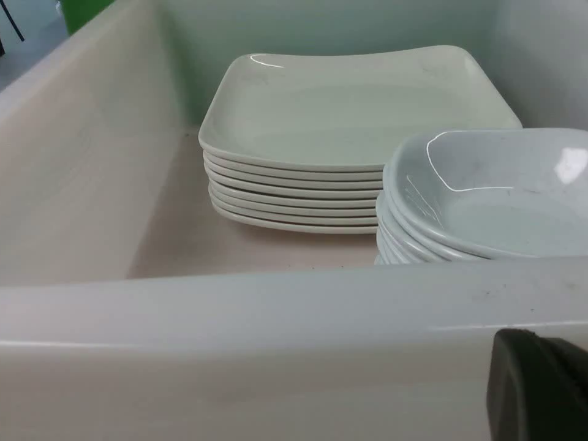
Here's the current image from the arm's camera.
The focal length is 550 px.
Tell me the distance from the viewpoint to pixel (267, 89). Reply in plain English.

504 millimetres.

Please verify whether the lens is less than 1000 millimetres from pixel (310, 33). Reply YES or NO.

YES.

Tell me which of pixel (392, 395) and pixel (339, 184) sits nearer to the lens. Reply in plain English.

I'd say pixel (392, 395).

